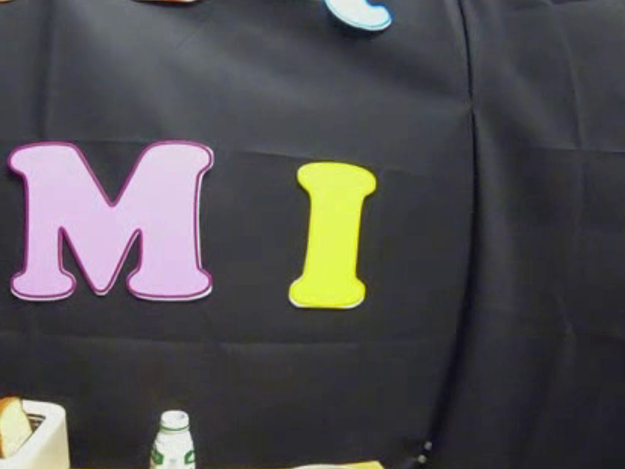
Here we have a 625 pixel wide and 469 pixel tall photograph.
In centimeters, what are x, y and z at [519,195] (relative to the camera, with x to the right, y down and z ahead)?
(48.3, -10.6, 103.7)

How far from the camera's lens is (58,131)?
2.533 feet

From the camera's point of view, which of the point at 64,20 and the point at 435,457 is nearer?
the point at 64,20

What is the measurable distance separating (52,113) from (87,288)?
37.1cm

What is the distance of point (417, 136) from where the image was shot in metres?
1.060

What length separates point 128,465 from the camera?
81.1cm

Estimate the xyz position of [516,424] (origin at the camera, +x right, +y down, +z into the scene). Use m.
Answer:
(0.486, 0.420, 0.929)

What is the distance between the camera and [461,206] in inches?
43.37

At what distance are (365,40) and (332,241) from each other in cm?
51.4

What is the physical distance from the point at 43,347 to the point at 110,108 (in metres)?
0.517

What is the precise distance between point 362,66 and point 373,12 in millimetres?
178

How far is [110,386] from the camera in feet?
2.635

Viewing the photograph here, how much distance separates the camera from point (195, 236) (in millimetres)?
869

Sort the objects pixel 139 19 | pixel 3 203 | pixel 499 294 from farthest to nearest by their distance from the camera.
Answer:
1. pixel 499 294
2. pixel 139 19
3. pixel 3 203

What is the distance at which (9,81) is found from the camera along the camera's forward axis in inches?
28.75

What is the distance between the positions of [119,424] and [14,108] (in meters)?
0.705

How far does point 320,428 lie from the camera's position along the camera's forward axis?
3.160ft

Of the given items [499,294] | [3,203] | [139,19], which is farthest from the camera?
[499,294]

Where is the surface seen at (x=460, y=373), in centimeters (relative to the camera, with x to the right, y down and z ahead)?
(36.5, 33.7, 106.3)

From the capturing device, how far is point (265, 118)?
36.53 inches

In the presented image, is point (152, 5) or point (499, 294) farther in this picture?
point (499, 294)

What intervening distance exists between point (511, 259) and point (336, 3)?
72.2cm

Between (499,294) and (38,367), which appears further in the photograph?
(499,294)
